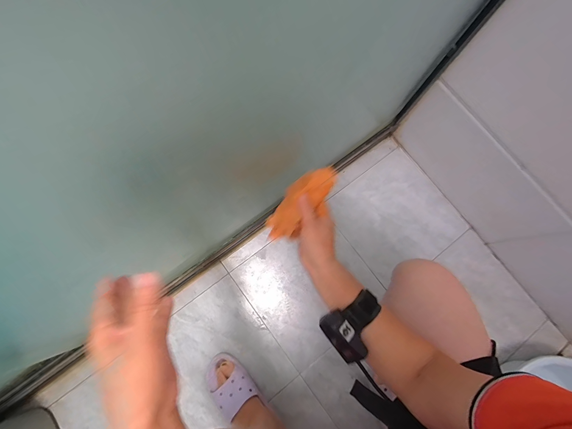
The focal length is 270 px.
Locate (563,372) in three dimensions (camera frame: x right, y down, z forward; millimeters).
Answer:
(615, 350, 609)

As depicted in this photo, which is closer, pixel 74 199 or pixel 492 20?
pixel 492 20

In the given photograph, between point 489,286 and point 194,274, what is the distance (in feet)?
2.541

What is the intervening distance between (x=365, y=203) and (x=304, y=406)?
52.7 centimetres

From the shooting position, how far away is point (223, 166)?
0.796 meters

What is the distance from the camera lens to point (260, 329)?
0.681m

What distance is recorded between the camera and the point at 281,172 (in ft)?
2.496

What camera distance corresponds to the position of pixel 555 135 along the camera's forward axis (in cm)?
41.9

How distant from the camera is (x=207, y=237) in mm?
800

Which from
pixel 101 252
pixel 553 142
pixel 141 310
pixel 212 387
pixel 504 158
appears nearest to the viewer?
pixel 141 310

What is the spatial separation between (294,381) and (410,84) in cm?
74.1

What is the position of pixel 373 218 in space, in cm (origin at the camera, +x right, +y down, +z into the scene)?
(23.5, 0.9, 73.6)

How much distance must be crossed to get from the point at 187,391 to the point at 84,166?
0.615 metres

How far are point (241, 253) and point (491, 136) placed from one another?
1.960ft

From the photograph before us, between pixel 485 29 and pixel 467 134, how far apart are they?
19.1cm

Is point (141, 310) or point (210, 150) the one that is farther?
point (210, 150)

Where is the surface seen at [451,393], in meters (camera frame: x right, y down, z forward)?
(0.186, 0.200, 0.308)

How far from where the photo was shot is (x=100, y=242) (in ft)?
2.310

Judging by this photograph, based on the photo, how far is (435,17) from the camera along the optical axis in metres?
0.494

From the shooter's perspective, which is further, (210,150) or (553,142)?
(210,150)

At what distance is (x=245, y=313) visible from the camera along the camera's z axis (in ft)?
2.254

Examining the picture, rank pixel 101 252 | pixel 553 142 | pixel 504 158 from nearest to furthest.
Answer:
pixel 553 142 → pixel 504 158 → pixel 101 252

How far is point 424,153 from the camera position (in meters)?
0.725
